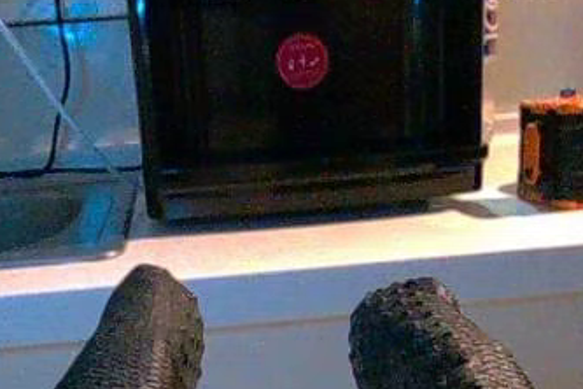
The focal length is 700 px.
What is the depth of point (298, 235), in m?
0.50
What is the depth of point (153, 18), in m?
0.54
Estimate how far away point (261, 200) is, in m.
0.55
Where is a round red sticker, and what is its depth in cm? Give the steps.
Pixel: (303, 55)
Opposite edges: (302, 34), (302, 88)
Size in the image = 88 − 34 = 54 px
True size ≈ 4.3 cm
Depth = focal length × true size ÷ size in the image = 700 × 4.3 ÷ 54 = 55.7 cm
